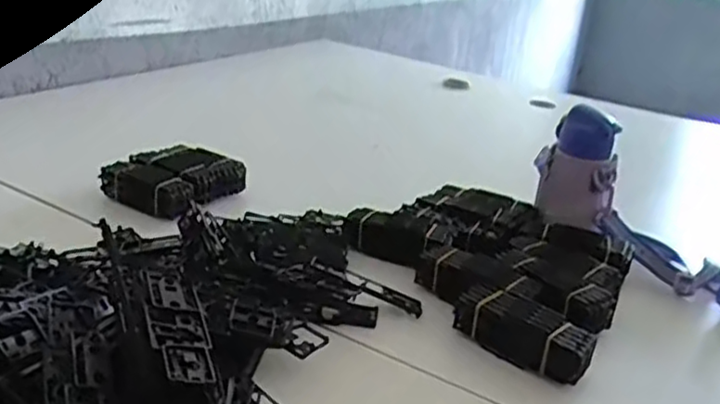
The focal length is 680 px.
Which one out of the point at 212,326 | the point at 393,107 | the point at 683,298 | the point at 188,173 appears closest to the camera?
the point at 212,326

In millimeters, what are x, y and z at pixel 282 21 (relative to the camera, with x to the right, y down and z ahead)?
(-215, -501, 1896)

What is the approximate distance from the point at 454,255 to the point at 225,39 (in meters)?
1.25

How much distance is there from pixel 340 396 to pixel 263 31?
141.4 centimetres

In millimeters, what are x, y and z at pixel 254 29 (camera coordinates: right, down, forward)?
(-283, -465, 1836)

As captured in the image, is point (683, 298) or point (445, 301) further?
point (683, 298)

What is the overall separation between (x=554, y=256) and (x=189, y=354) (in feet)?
1.44

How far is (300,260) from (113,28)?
3.022 ft

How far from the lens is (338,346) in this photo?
0.62m

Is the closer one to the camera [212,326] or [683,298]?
[212,326]

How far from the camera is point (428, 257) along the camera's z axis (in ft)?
2.44

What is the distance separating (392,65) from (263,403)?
4.292 ft

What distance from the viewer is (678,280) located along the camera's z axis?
80.1 cm

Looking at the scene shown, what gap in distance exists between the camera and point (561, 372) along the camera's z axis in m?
0.60

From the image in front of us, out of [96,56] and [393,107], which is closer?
[96,56]

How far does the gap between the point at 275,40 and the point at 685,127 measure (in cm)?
119.8

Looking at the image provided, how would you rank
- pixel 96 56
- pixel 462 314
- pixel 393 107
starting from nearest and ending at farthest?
pixel 462 314, pixel 96 56, pixel 393 107

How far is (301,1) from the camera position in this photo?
1948 millimetres

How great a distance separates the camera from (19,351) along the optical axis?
48.3 centimetres

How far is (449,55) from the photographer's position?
2.88 meters

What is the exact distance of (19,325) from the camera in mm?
497

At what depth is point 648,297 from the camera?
80.7cm

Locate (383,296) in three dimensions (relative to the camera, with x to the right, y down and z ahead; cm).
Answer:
(2.4, 9.7, 70.4)
